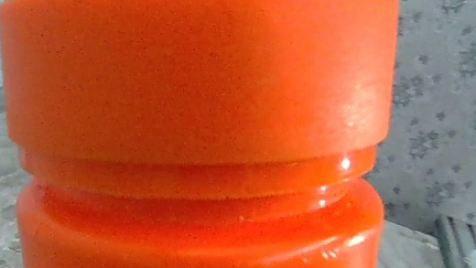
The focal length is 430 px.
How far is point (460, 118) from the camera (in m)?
0.589
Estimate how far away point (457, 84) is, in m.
0.568
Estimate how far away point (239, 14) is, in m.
0.036
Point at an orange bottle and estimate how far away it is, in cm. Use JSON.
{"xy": [197, 125], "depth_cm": 3.9}
